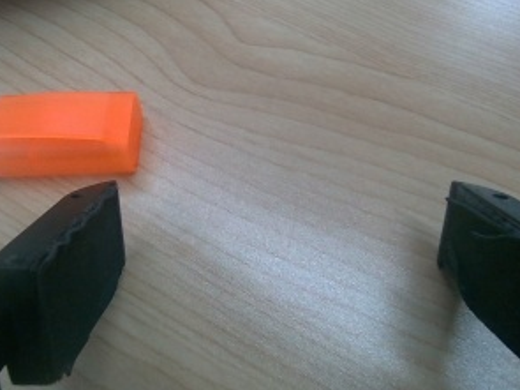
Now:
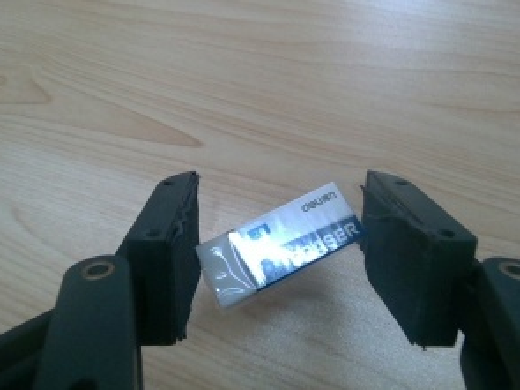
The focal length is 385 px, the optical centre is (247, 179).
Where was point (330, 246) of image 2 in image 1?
out of view
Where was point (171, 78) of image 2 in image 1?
out of view
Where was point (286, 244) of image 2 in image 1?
out of view
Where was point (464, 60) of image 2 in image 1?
out of view
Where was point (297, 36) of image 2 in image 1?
out of view
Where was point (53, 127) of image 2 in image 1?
out of view
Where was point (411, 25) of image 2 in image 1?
out of view
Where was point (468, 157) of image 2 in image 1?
out of view
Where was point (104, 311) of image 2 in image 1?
on the gripper
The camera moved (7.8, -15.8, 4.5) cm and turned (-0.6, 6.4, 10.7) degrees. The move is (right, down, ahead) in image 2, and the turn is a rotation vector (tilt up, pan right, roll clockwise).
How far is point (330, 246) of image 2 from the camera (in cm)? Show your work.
In image 1: out of view, so can't triangulate
Depth ~ 9.3 cm
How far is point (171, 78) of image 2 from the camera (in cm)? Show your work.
In image 1: out of view, so can't triangulate
Depth ~ 17.4 cm
